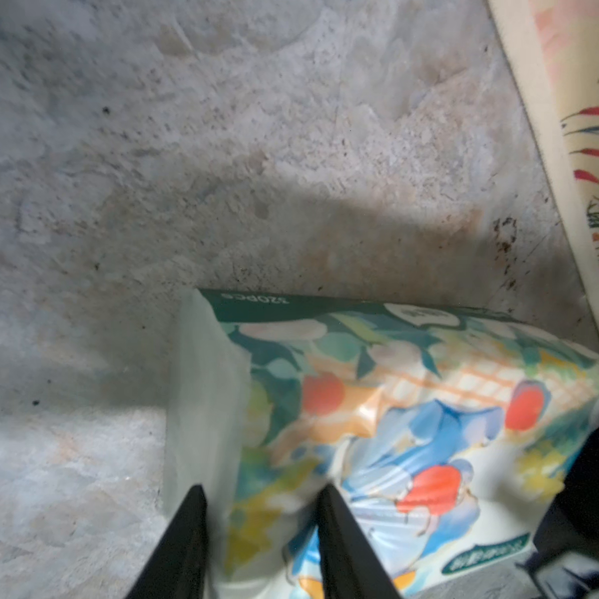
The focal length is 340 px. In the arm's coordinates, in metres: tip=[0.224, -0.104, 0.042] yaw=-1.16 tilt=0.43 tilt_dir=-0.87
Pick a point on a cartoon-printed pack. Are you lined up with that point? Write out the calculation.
Cartoon-printed pack: at (407, 441)
Going straight down, the gripper lands at: (258, 495)
Error right in the image ~ 0.035 m
Error up in the image ~ 0.018 m
Image right, in the arm's axes = (cos(yaw), sin(yaw)) = (cos(-1.16), sin(-1.16)) = (0.399, -0.917)
Image up, in the arm's axes = (-sin(yaw), cos(yaw)) = (0.917, 0.399)
Move = error right * image right + error up * image up = 0.035 * (0.399, -0.917) + 0.018 * (0.917, 0.399) = (0.030, -0.025) m
Target = tip + move = (0.224, -0.104) + (0.030, -0.025) = (0.254, -0.129) m
Length of the move = sqrt(0.030**2 + (-0.025)**2) = 0.039 m
Lined up (within 0.02 m)? 0.039 >= 0.02, so no
